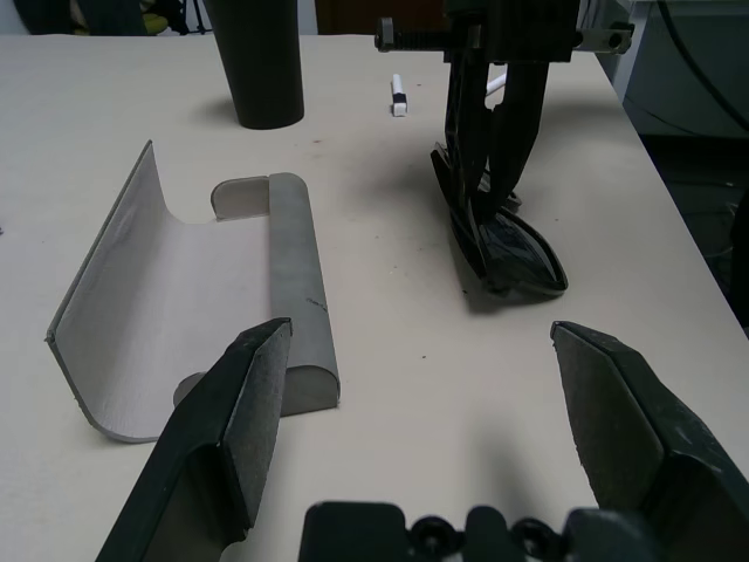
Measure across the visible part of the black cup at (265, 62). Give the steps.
Physical span ~ 6.4 cm
Edges: (223, 65), (300, 60)
Span in pixels = sqrt((300 - 223)**2 + (65 - 60)**2) = 77 px
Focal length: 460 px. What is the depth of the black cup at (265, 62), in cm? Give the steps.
Distance = focal length * physical span / span in pixels = 460 * 6.4 / 77 = 38.2 cm
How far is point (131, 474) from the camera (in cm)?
15.3
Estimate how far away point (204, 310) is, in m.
0.216
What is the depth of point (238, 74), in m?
0.372
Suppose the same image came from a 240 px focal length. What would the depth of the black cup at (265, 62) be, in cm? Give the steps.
Distance = focal length * physical span / span in pixels = 240 * 6.4 / 77 = 19.9 cm
